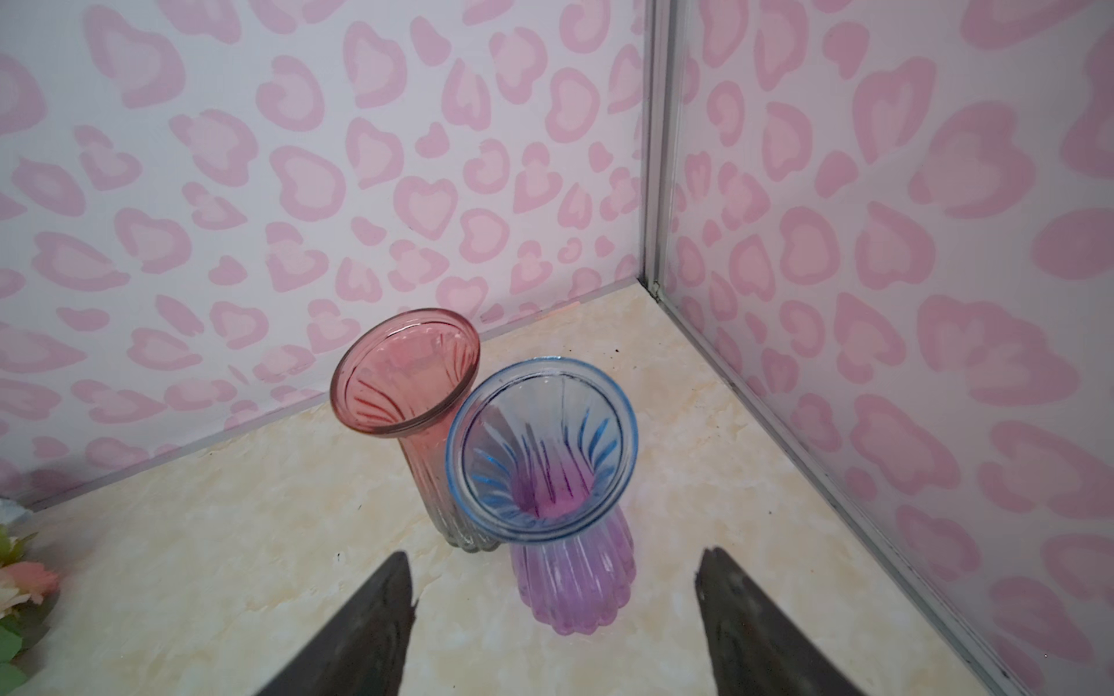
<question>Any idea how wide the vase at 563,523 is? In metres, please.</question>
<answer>approximately 0.080 m</answer>
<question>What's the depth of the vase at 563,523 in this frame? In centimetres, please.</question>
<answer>approximately 17.6 cm</answer>
